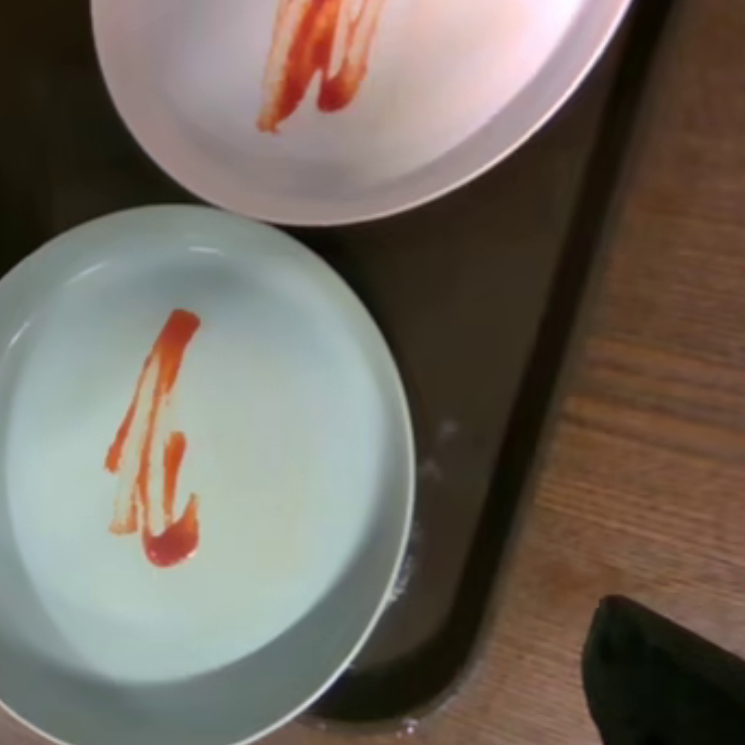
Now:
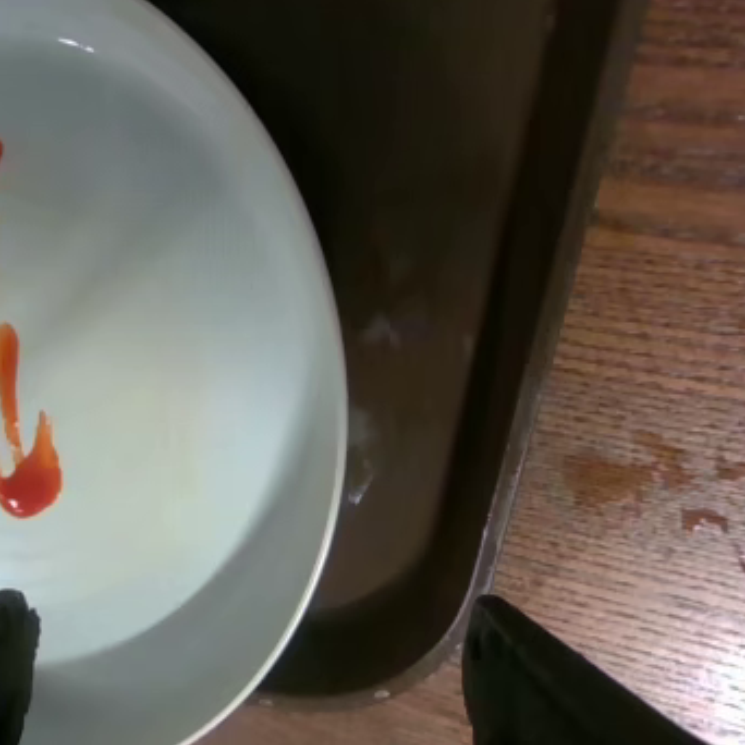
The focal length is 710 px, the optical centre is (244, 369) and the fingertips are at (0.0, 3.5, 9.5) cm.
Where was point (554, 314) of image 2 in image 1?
[539, 468]
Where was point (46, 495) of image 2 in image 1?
[182, 552]
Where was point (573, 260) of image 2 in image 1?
[550, 436]
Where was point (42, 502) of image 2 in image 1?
[178, 556]
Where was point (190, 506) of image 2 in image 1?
[288, 570]
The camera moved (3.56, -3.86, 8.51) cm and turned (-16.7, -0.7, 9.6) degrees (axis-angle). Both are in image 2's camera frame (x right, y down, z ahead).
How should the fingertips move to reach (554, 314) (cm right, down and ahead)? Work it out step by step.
Match in image 1: (539, 468)
Lens distortion: small
Corrected for the turn = (539, 468) rotated by (16.7, 0.7, -9.6) degrees = (548, 208)
Disparity in y = 208 - 314 = -106 px
Pixels from centre = 208 - 369 = -161 px
Depth = (focal length × move down - pixels from centre × move ahead) / disparity = (710 × (-3.86) - (-161) × 8.51) / (-106) = (-2740.6 - (-1370.11)) / (-106) = -1370.49 / (-106) = 12.9 cm
Right of the camera = (x - centre x) × depth / focal length = (554 - 244) × 12.9 / 710 = 5.6 cm
Down from the camera = (y - centre y) × depth / focal length = (314 - 369) × 12.9 / 710 = -1.0 cm
From the fingertips = (right, down, depth) - fingertips = (5.6, -1.0, 12.9) - (0.0, 3.5, 9.5) = (5.6, -4.5, 3.4) cm
Between the fingers? no
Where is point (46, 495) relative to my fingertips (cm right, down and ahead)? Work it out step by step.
Match in image 1: (182, 552)
Lens distortion: small
Corrected for the turn = (182, 552) rotated by (16.7, 0.7, -9.6) degrees = (206, 349)
Disparity in x = 206 - 46 = 160 px
Pixels from centre = 206 - 244 = -38 px
Depth = (focal length × move right - pixels from centre × move ahead) / disparity = (710 × 3.56 - (-38) × 8.51) / 160 = (2527.6 - (-323.38)) / 160 = 2850.98 / 160 = 17.8 cm
Right of the camera = (x - centre x) × depth / focal length = (46 - 244) × 17.8 / 710 = -5.0 cm
Down from the camera = (y - centre y) × depth / focal length = (495 - 369) × 17.8 / 710 = 3.2 cm
From the fingertips = (right, down, depth) - fingertips = (-5.0, 3.2, 17.8) - (0.0, 3.5, 9.5) = (-5.0, -0.3, 8.3) cm
Between the fingers? no
